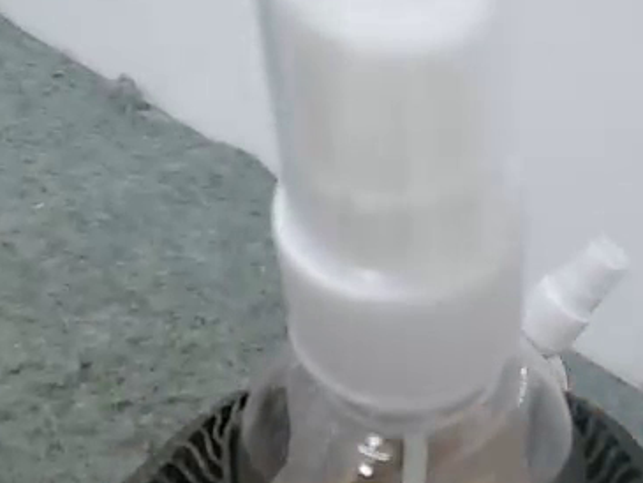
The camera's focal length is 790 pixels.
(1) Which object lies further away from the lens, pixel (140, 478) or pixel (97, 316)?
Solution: pixel (97, 316)
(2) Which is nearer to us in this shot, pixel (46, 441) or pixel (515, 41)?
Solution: pixel (46, 441)
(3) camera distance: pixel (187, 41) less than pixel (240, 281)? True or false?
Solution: false
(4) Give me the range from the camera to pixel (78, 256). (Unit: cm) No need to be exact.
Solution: about 41 cm
